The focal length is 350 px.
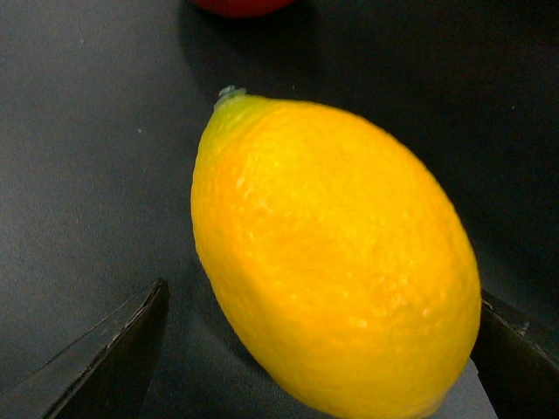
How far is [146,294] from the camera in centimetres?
8.9

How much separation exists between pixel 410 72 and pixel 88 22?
141mm

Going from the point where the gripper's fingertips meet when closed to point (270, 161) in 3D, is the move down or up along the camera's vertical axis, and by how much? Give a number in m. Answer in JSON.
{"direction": "up", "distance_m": 0.033}

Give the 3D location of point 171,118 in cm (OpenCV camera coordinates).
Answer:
(-4.3, -3.8, 13.8)

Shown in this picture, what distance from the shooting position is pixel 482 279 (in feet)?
0.442

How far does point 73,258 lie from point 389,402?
0.111 m

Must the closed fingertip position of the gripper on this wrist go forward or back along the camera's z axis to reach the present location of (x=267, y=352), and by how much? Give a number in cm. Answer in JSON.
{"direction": "back", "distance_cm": 2.8}

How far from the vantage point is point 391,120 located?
148 mm

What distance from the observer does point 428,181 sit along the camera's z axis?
7.5 centimetres

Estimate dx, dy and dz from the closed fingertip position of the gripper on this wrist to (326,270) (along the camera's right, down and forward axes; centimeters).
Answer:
(0.1, -1.2, -3.7)

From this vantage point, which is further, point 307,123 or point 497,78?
point 497,78

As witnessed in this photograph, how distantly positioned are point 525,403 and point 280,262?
0.060 meters

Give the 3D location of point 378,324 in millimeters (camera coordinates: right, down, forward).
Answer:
(18, 20, 62)

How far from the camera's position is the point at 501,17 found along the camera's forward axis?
0.557ft

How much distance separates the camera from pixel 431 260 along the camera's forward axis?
6.6 cm

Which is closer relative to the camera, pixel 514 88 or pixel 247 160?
pixel 247 160

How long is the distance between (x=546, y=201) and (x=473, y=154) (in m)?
0.036

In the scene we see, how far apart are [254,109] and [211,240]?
0.031 metres

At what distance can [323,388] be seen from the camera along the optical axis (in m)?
0.067

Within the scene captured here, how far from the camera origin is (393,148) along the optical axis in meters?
0.075

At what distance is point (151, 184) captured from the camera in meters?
0.131

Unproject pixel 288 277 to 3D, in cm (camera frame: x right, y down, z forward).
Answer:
(0.2, 1.2, 6.4)

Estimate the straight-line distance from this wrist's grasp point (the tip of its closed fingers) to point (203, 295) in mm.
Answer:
41

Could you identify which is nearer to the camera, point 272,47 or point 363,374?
point 363,374

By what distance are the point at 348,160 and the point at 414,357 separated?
0.039 metres
